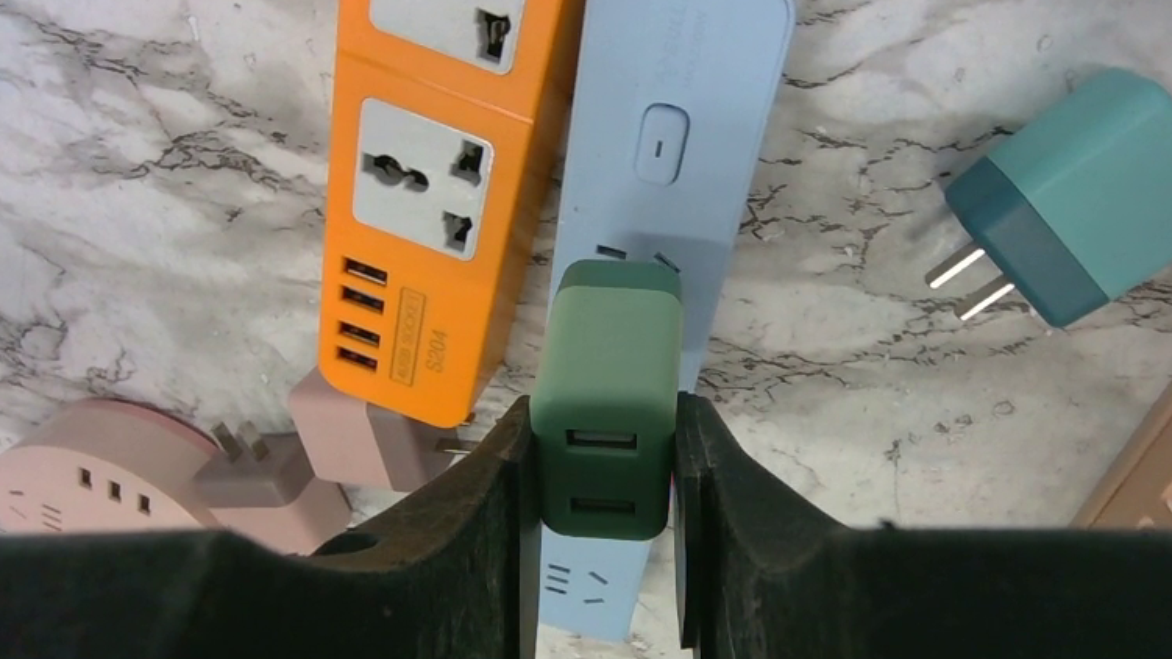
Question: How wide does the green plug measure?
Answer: about 25 millimetres

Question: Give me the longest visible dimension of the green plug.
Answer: about 57 millimetres

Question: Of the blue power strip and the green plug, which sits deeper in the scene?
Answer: the blue power strip

